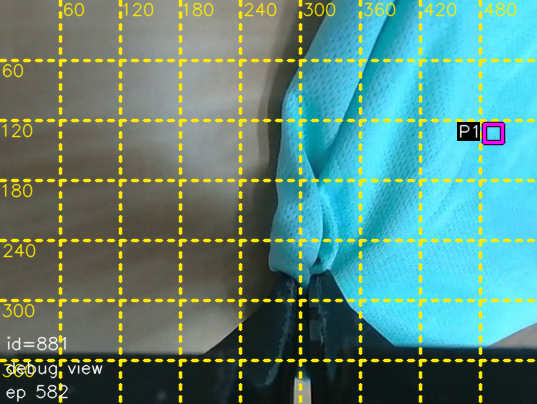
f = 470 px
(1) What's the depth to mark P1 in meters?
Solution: 0.167 m
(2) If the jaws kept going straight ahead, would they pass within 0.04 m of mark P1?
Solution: no
